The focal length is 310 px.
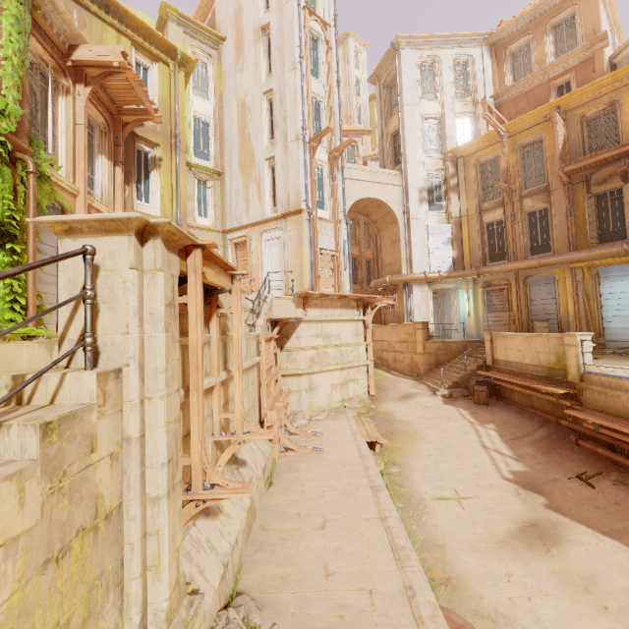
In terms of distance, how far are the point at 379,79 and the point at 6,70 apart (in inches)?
938

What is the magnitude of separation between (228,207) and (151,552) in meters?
18.9

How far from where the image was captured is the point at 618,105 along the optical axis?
1504cm

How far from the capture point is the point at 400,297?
20953 millimetres

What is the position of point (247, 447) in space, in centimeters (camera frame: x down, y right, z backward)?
(303, -153, -715)

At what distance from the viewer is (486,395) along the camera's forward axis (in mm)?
13125

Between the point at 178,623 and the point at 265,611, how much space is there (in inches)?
68.6

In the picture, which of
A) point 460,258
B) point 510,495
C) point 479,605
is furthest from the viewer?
point 460,258

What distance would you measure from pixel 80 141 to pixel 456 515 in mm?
14931

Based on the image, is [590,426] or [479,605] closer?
[479,605]

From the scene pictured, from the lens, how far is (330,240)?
1762 cm

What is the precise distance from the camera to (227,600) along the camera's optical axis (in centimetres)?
405

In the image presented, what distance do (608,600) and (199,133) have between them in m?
24.2

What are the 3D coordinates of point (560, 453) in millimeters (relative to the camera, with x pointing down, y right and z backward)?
(4083, 7229, -9234)

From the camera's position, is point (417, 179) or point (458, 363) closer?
point (458, 363)

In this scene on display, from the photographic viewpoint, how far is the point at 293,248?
16.2 m

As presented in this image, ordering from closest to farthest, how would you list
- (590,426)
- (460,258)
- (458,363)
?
(590,426) < (458,363) < (460,258)

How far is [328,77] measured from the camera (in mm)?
18188

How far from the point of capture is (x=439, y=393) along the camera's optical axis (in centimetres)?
1447

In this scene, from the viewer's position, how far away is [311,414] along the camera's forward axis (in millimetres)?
12883

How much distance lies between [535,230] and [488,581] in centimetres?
1808

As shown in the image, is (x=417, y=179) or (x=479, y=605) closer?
(x=479, y=605)

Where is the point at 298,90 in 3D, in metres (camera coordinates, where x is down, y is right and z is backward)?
(-11.82, -0.86, -16.62)
